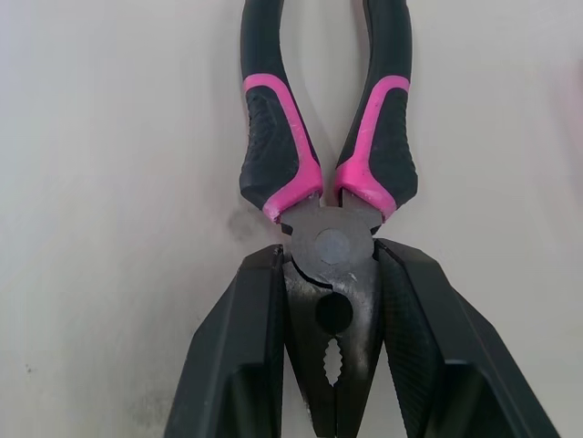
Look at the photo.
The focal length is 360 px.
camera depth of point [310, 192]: 9.5 cm
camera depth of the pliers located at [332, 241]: 8.7 cm
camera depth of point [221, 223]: 10.8 cm
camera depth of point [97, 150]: 11.1 cm
